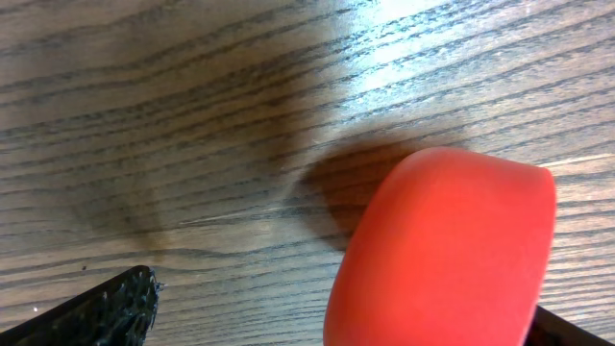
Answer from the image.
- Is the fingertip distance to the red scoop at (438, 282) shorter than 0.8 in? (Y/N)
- N
